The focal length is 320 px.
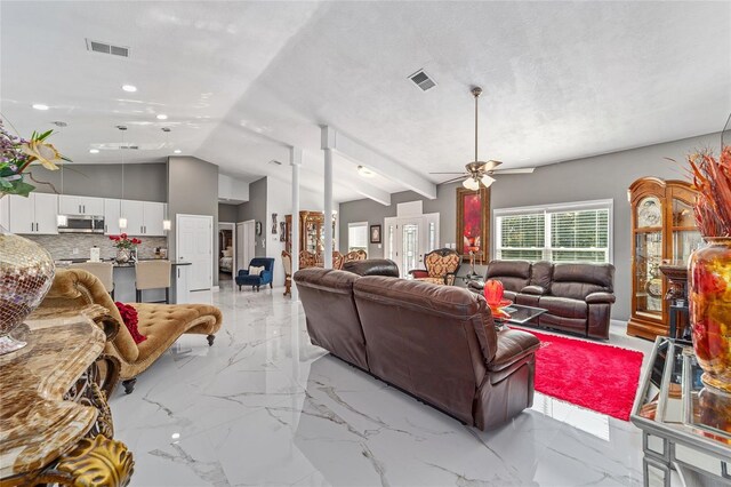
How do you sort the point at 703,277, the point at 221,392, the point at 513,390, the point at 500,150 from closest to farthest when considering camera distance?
the point at 703,277
the point at 513,390
the point at 221,392
the point at 500,150

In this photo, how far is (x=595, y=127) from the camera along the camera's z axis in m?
4.31

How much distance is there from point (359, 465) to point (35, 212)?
768 cm

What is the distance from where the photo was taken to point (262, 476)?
5.49ft

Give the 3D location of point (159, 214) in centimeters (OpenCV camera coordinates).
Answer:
(-482, -68, 751)

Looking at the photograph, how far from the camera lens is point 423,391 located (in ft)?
7.47

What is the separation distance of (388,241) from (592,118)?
545 centimetres

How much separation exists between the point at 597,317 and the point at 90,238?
920 centimetres

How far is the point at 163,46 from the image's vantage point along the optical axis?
322 centimetres

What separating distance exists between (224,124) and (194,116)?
66cm

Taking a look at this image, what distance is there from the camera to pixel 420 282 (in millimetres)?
2107

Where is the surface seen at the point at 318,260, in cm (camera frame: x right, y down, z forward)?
(-129, 45, 873)

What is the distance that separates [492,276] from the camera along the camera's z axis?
5.69 metres

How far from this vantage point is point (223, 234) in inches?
473

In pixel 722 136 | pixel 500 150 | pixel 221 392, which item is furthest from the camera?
pixel 500 150

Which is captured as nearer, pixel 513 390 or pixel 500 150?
pixel 513 390

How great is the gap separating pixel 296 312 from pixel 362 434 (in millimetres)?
3759

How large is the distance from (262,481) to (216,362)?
6.15 ft

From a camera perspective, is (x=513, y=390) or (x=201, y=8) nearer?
(x=513, y=390)

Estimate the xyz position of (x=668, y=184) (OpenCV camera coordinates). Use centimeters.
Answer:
(372, -72, 394)

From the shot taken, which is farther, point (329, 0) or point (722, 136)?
point (722, 136)

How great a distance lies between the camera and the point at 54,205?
6.22 meters

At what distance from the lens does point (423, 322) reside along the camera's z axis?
2045 millimetres
